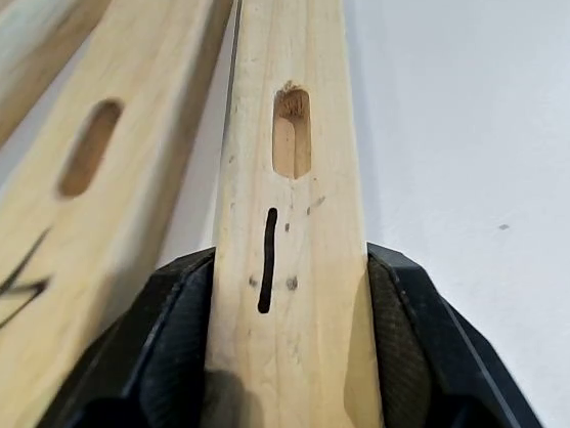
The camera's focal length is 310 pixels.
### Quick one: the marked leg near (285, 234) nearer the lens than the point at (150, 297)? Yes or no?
no

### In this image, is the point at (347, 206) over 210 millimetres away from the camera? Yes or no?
no

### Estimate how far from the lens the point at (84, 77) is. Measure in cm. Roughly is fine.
roughly 12 centimetres

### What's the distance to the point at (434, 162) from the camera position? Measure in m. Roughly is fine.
roughly 0.12 metres

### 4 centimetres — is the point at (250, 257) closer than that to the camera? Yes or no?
no

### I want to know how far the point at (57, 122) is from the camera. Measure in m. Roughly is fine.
roughly 0.10 metres

